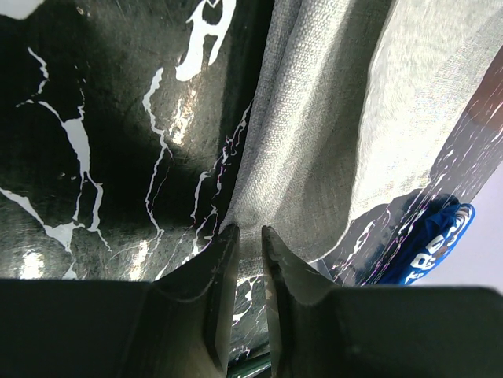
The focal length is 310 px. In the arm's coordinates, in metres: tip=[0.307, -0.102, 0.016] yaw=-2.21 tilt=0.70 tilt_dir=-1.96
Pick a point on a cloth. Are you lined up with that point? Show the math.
Cloth: pixel (367, 83)
Going straight down, the gripper lands at: (244, 227)
Gap right in the image ≈ 0.073 m
Gap up in the image ≈ 0.056 m
Image right, in the arm's axes = (cos(yaw), sin(yaw)) = (cos(-2.21), sin(-2.21)) = (-0.597, -0.803)
Image up, in the arm's axes = (-sin(yaw), cos(yaw)) = (0.803, -0.597)
Move = gap right × image right + gap up × image up = 0.073 × (-0.597, -0.803) + 0.056 × (0.803, -0.597) = (0.001, -0.092) m
New position = tip + move = (0.307, -0.102) + (0.001, -0.092) = (0.308, -0.194) m
Length of the move = √(0.001² + (-0.092)²) = 0.092 m
Lined up (within 0.02 m)? 0.092 ≥ 0.02, so no
